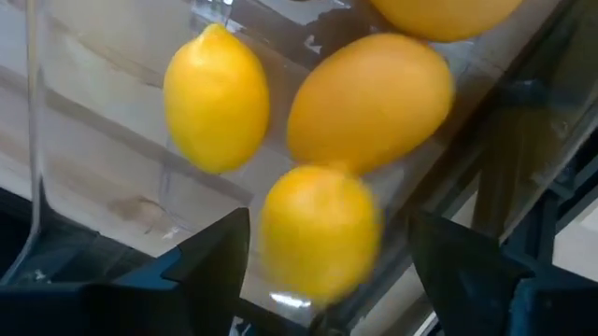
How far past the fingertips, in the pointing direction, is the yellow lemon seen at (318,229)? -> About 11 mm along the axis.
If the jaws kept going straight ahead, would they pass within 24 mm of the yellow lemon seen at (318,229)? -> yes
